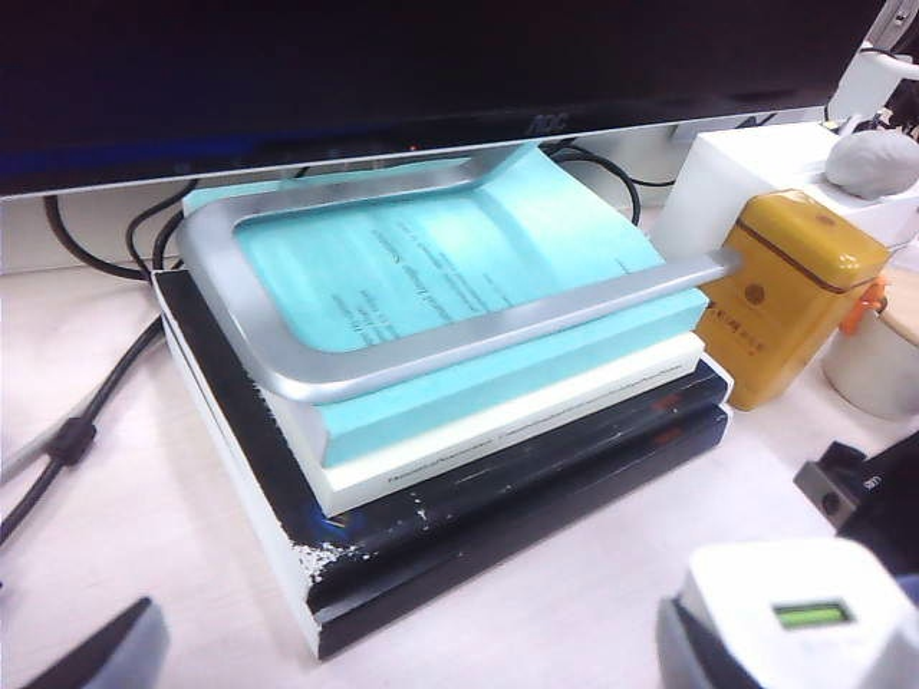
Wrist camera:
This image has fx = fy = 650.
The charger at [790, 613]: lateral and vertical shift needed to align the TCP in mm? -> 58 mm right, then 5 mm down
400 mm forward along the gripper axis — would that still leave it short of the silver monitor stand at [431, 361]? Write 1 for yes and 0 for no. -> 0
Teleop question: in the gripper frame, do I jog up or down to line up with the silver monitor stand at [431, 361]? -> down
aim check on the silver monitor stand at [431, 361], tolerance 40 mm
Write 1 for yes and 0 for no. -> 0
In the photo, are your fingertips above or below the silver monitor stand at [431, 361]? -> below
